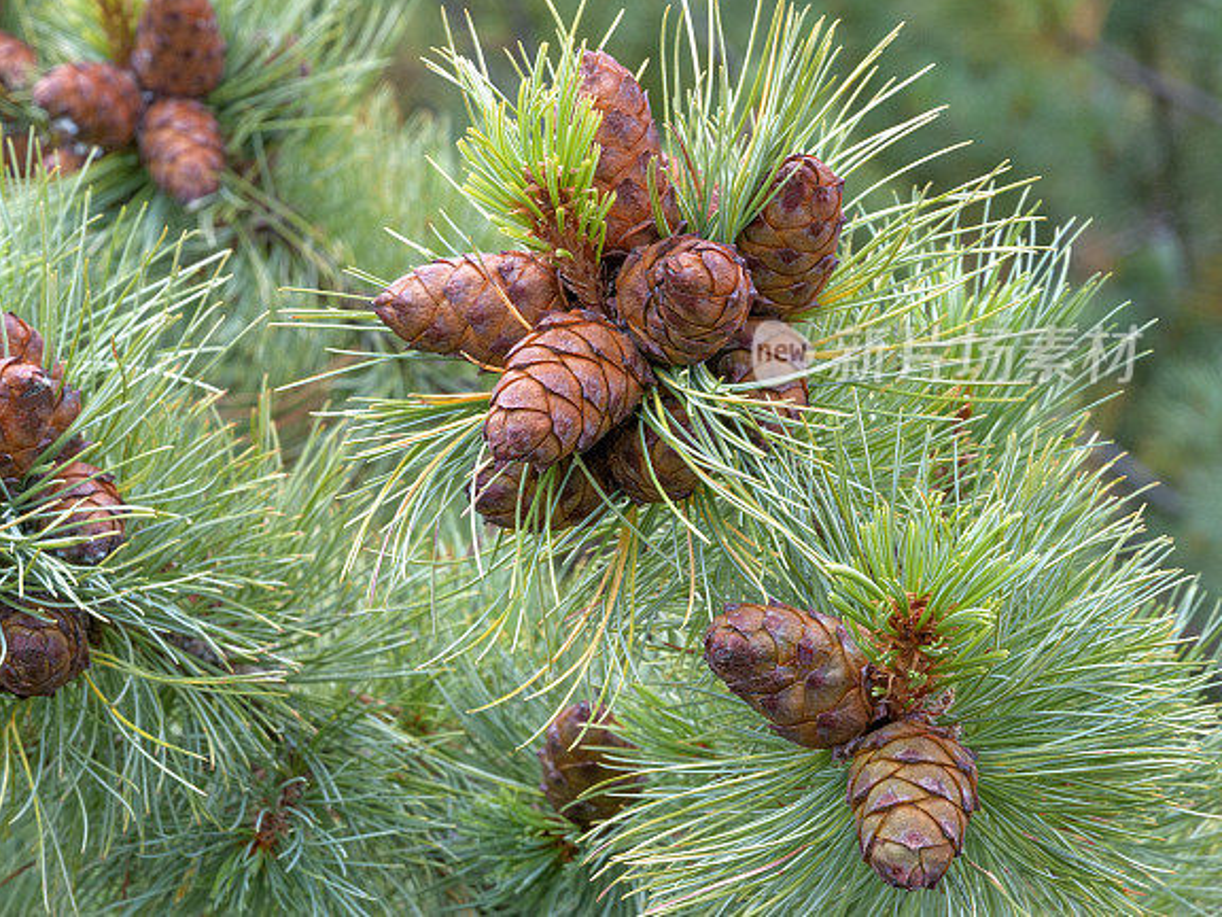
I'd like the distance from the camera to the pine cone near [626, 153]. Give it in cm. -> It's roughly 47.8 centimeters from the lens.
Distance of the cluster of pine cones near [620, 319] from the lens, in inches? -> Around 19.0 inches.
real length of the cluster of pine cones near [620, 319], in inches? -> Somewhere around 4.4 inches.
